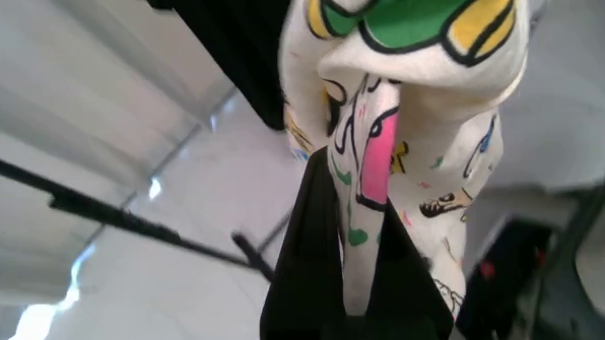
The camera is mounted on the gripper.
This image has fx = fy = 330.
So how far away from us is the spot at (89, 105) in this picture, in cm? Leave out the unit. 116.9
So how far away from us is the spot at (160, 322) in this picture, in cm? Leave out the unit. 121.7
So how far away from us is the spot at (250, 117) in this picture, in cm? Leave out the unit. 151.3
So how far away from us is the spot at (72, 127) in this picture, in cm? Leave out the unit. 117.2
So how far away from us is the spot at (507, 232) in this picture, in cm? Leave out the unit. 71.1
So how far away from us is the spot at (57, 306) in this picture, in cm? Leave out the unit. 138.0
